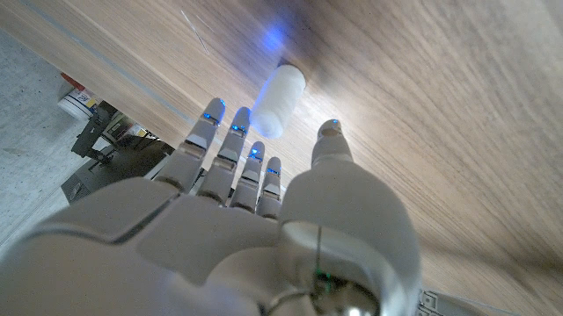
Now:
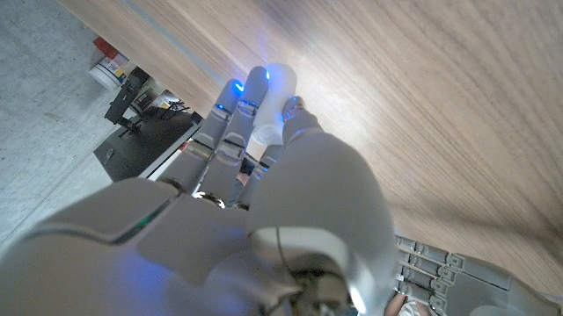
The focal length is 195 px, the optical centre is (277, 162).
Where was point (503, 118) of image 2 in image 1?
[443, 160]
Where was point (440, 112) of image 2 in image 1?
[387, 153]
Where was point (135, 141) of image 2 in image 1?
[105, 174]
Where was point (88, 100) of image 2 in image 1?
[56, 132]
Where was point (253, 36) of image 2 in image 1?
[204, 79]
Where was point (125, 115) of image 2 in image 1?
[95, 146]
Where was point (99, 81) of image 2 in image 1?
[69, 112]
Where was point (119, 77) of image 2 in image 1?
[90, 108]
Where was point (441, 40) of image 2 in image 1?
[372, 91]
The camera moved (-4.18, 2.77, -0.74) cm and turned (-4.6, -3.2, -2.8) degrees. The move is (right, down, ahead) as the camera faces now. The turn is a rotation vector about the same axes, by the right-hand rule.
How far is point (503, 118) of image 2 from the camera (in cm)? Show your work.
In image 1: (443, 160)
Lens distortion: small
Without the rotation = (443, 160) rotated by (4.6, 3.2, 2.8) degrees = (463, 153)
Disparity in x = 463 - 503 = -40 px
Pixels from centre = 463 - 277 = 186 px
Depth = (focal length * move right - pixels from centre * move ahead) / disparity = (195 * (-4.18) - 186 * (-0.74)) / (-40) = (-815.1 - (-137.64)) / (-40) = -677.46 / (-40) = 16.9 cm
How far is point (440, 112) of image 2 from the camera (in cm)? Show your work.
In image 1: (387, 153)
Lens distortion: small
Without the rotation = (387, 153) rotated by (4.6, 3.2, 2.8) degrees = (403, 143)
Disparity in x = 403 - 440 = -37 px
Pixels from centre = 403 - 277 = 126 px
Depth = (focal length * move right - pixels from centre * move ahead) / disparity = (195 * (-4.18) - 126 * (-0.74)) / (-37) = (-815.1 - (-93.24)) / (-37) = -721.86 / (-37) = 19.5 cm
